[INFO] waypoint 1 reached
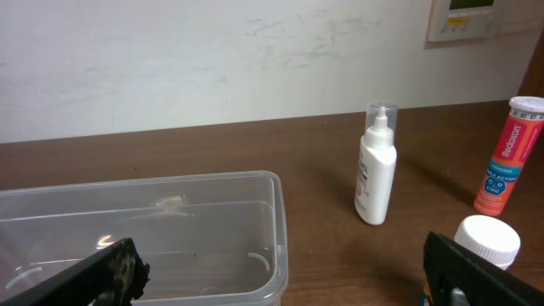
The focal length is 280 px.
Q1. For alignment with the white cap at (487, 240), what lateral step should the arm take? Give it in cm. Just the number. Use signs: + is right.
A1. 13.0

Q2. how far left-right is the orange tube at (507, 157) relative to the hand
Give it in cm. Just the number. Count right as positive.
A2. 25.0

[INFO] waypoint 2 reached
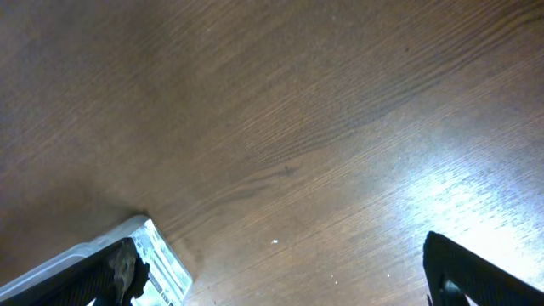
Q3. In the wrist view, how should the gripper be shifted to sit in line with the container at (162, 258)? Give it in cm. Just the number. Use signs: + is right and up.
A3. [-11.9, -16.2]

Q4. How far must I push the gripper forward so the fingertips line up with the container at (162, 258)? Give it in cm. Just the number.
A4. 15.4

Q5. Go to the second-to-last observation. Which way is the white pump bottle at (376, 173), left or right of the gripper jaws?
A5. right

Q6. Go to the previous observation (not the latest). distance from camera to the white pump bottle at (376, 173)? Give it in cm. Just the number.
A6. 28.7

